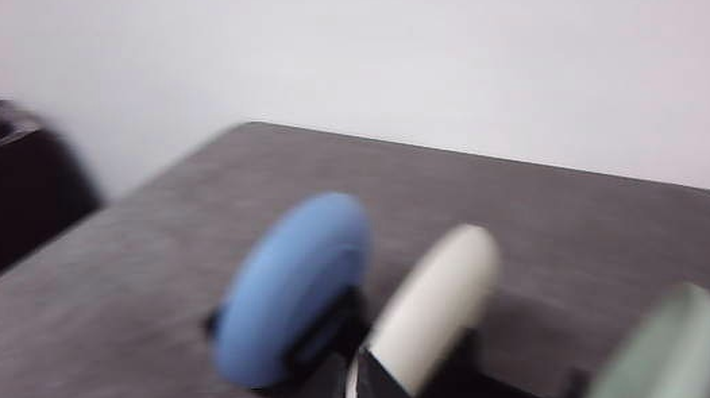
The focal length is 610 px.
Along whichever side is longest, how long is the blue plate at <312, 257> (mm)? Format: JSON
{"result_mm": 189}
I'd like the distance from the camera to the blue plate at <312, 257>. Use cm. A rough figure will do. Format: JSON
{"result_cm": 50}
